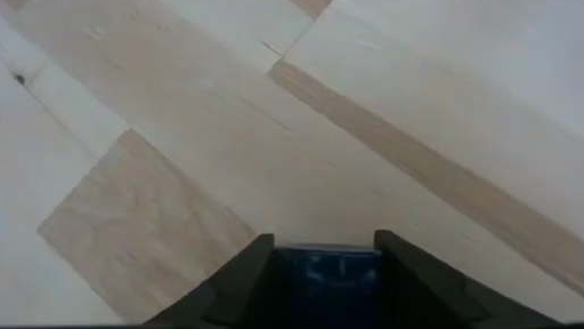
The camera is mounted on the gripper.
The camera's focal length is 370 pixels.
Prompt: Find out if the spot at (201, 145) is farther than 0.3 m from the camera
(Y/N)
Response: N

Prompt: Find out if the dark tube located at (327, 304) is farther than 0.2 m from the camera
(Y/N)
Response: N

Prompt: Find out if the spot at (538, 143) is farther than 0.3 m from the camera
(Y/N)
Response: N

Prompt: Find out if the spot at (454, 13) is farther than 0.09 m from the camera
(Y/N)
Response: Y

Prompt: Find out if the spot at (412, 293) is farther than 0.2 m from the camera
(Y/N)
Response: N

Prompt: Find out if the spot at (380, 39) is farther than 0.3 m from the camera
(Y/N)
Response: N

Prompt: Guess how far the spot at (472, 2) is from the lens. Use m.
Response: Roughly 0.14 m

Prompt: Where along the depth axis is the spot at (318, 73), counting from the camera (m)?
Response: Roughly 0.14 m

